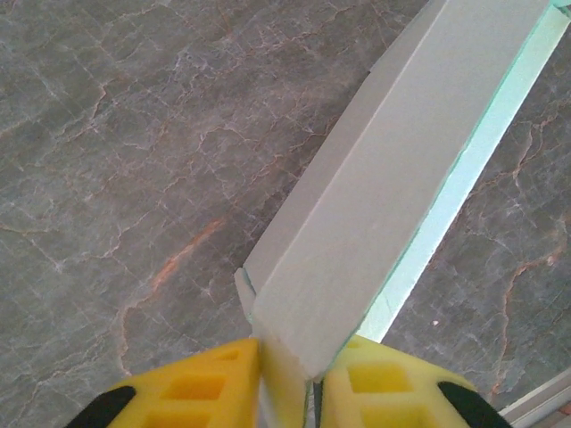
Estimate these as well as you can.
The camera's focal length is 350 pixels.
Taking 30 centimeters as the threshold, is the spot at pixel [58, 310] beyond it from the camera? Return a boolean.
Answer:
false
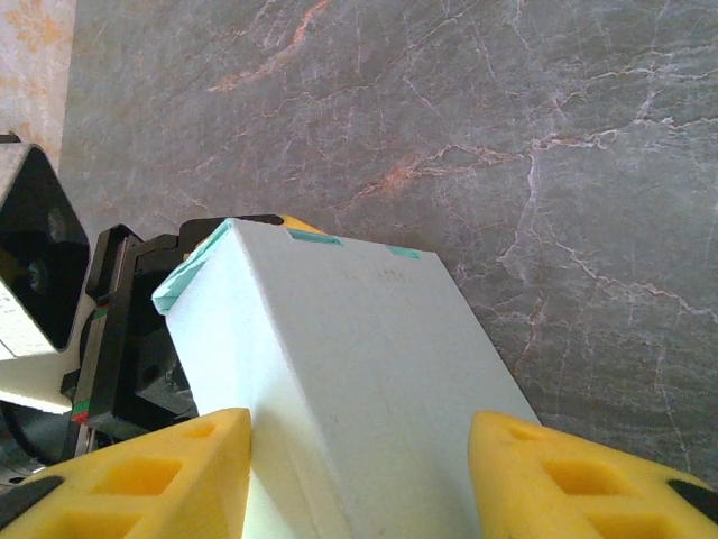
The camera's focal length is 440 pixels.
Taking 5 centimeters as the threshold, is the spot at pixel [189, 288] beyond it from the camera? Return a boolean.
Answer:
true
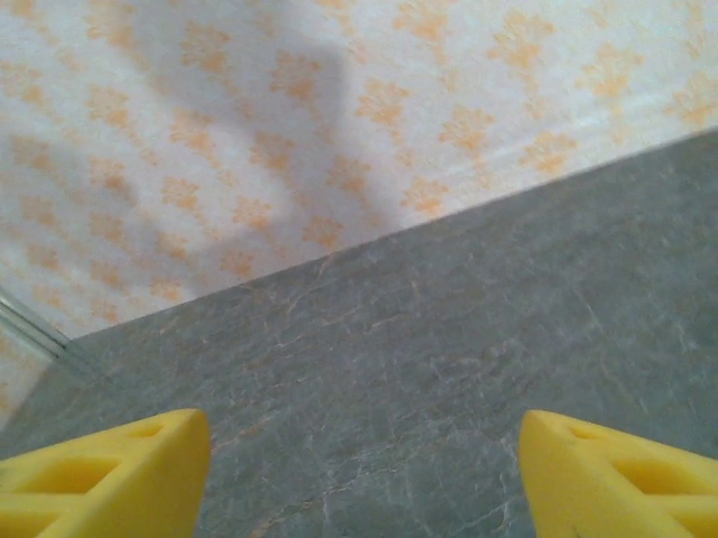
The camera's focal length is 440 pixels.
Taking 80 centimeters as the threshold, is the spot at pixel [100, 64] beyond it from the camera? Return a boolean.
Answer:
false
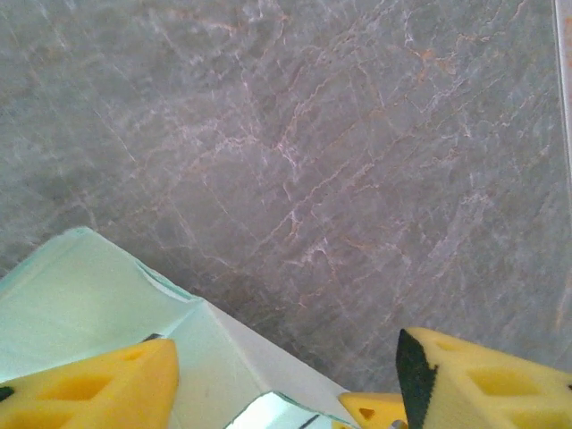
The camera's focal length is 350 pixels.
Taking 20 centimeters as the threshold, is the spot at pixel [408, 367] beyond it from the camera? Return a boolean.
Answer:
false
